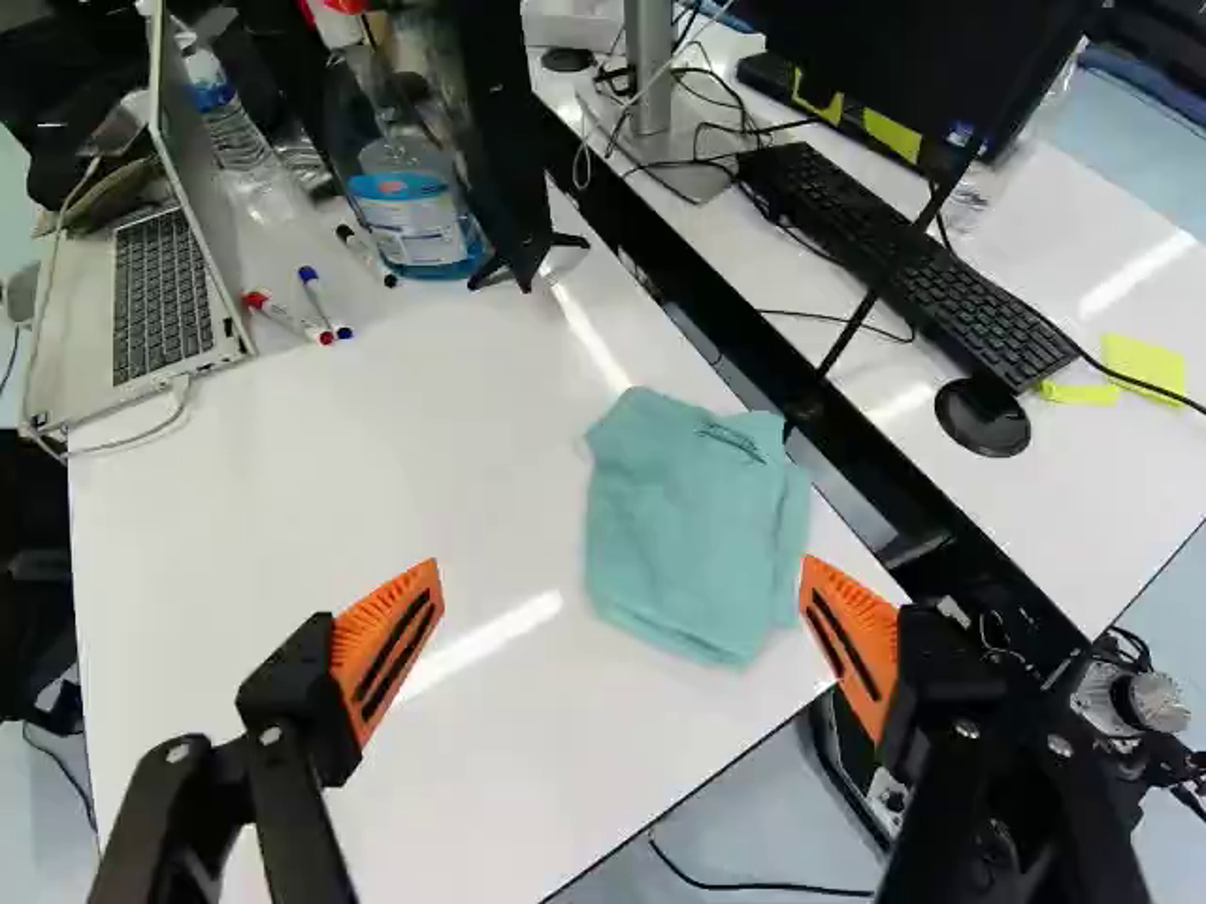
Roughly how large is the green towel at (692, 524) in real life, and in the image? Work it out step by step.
Physical size: about 20.4 cm
Edge pixels: (681, 652), (703, 410)
Size in the image = sqrt((703 - 681)^2 + (652 - 410)^2) = 243 px
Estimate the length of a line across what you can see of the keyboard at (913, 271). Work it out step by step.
Physical size: about 43.4 cm
Edge pixels: (760, 149), (1045, 377)
Size in the image = sqrt((1045 - 760)^2 + (377 - 149)^2) = 365 px
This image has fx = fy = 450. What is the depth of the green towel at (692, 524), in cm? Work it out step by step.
Depth = focal length * physical size / size in the image = 450 * 20.4 / 243 = 37.8 cm
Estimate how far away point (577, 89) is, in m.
0.696
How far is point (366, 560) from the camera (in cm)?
37.5
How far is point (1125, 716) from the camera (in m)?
0.632
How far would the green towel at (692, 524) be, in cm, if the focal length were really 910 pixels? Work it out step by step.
Depth = focal length * physical size / size in the image = 910 * 20.4 / 243 = 76.4 cm
